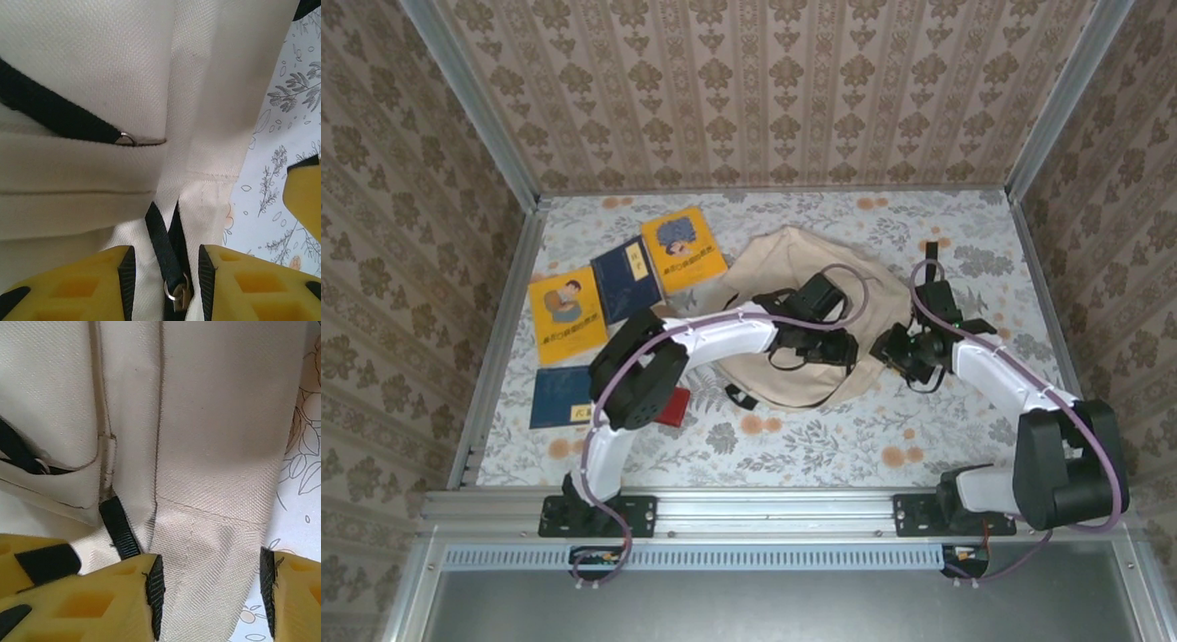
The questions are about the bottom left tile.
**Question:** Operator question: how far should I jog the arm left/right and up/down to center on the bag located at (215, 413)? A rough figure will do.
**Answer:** 0 cm to the right, 3 cm up

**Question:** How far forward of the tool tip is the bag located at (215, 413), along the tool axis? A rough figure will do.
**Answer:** Approx. 4 cm

